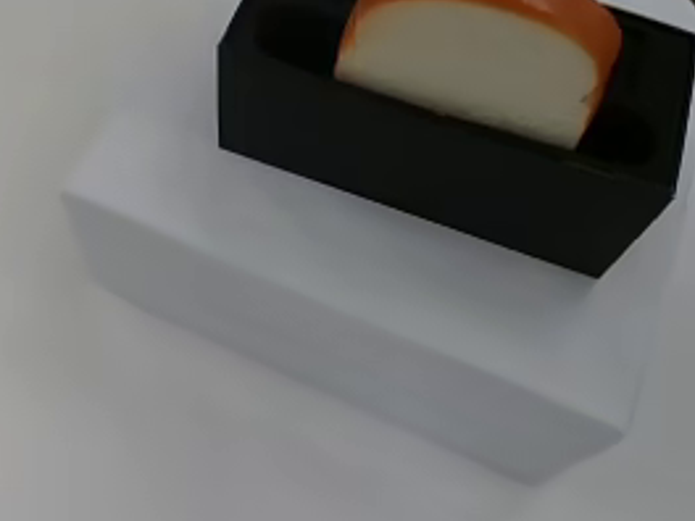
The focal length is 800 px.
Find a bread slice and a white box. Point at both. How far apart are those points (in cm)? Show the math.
Bread slice: pixel (480, 40), depth ≈ 29.7 cm
White box: pixel (496, 351), depth ≈ 36.5 cm
Gap in the image plane ≈ 12.5 cm
Depth gap = 36.5 - 29.7 = 6.8 cm
Total distance = sqrt(gap in the image plane^2 + depth gap^2) = sqrt(12.5^2 + 6.8^2) = 14.2 cm
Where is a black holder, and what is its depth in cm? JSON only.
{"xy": [569, 209], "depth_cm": 34.1}
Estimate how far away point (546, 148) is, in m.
0.323
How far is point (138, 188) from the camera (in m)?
0.387
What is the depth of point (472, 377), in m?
0.371
